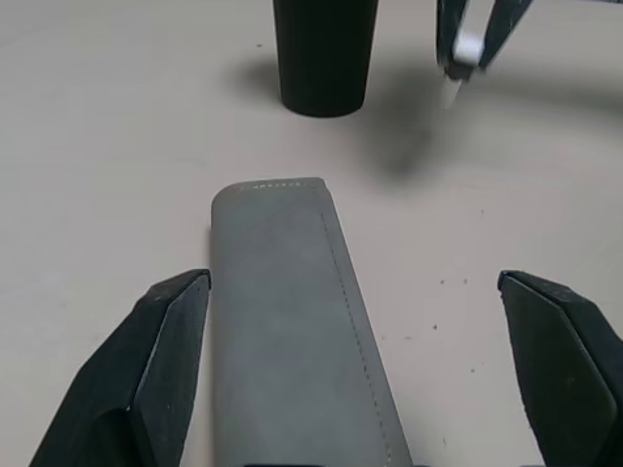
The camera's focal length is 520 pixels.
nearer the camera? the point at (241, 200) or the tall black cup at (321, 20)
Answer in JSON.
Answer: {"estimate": "point at (241, 200)"}
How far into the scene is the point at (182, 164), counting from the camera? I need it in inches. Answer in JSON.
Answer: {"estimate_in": 12.1}
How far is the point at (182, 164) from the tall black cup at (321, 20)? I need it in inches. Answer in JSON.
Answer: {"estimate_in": 4.7}
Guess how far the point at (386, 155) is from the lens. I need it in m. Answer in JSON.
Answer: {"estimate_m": 0.318}
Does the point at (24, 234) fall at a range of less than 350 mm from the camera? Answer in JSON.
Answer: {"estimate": true}
